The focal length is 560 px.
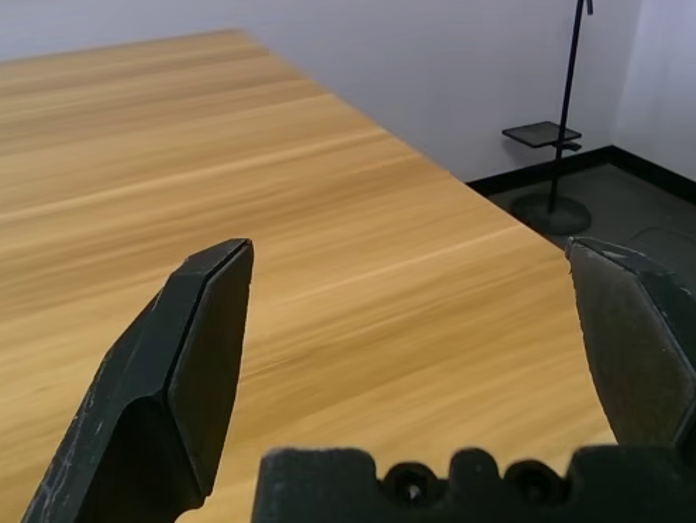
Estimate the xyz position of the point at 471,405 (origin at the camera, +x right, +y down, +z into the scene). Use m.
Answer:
(0.059, 0.069, 0.267)

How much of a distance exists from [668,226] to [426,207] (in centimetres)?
180.5

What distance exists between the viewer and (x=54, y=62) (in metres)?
0.85

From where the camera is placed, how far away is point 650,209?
6.538 ft

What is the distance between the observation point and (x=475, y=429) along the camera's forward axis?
0.838 feet

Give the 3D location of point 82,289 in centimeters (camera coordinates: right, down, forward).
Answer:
(-17.1, 1.8, 35.4)

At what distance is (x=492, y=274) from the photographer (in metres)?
0.35

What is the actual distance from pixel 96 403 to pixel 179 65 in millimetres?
827

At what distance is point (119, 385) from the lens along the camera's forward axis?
0.08 m

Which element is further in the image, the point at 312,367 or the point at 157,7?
the point at 157,7

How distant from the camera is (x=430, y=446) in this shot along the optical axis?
0.817 feet

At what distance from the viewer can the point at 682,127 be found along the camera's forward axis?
1923 millimetres

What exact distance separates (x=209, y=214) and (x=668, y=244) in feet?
5.90

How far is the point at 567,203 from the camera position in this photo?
200.8cm

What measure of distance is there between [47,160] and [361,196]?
1.048ft

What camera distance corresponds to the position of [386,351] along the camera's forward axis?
0.30 m

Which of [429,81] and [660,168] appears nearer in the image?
[429,81]

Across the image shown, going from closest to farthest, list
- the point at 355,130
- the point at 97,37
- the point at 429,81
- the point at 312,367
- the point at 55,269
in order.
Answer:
the point at 312,367
the point at 55,269
the point at 355,130
the point at 97,37
the point at 429,81

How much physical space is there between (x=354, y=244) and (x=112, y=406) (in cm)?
31.6

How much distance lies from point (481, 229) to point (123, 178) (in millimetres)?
317

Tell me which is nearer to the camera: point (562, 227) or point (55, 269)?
point (55, 269)

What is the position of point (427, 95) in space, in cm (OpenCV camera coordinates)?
(23.9, -50.4, 164.5)

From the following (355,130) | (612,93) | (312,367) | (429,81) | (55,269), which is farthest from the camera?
(612,93)
